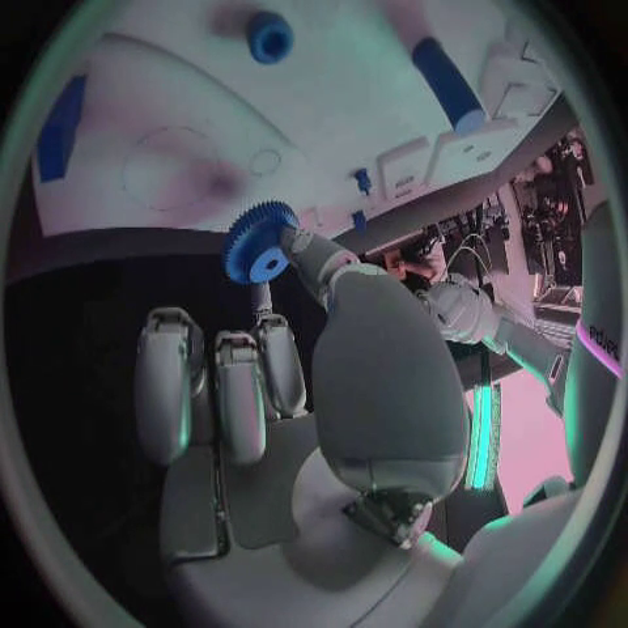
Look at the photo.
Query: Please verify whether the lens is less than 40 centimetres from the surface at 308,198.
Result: Yes
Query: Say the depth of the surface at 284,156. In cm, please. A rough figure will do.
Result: 10 centimetres
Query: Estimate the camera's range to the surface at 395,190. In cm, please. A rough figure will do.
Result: 20 centimetres
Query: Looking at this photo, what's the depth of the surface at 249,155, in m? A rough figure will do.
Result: 0.09 metres
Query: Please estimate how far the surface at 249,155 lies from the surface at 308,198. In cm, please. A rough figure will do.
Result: 9 centimetres
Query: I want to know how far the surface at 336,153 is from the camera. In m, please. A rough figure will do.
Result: 0.12 metres
